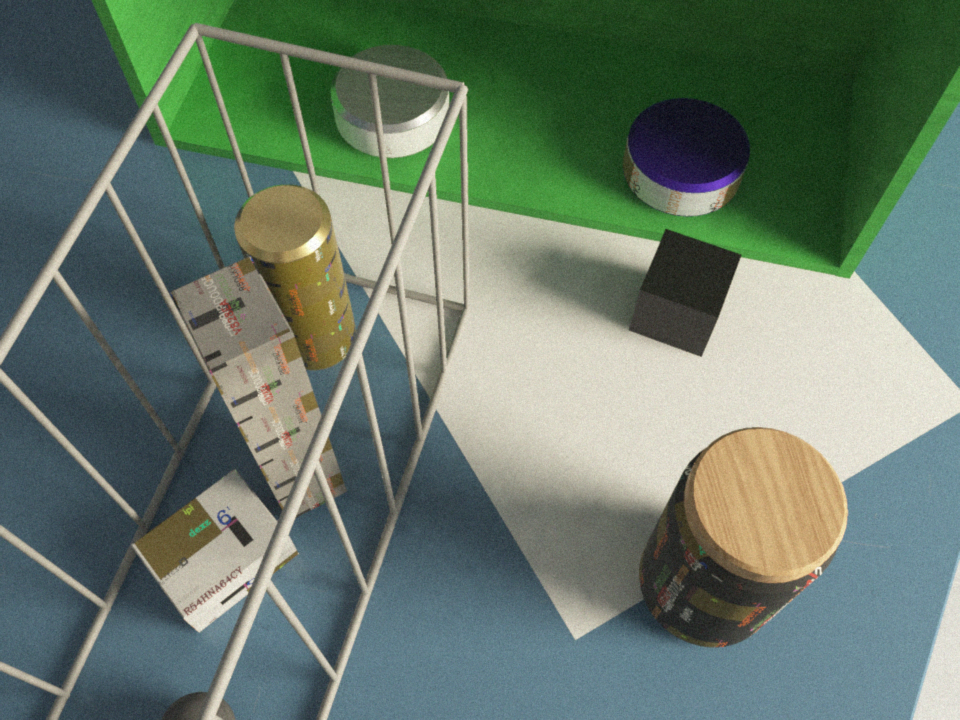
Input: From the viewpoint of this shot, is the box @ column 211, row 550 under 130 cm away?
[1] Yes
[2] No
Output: 1
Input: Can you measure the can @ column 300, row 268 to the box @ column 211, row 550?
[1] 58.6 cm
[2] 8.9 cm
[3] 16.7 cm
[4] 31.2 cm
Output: 3
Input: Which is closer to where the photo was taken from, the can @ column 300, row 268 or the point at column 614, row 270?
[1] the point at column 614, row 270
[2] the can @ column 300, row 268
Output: 2
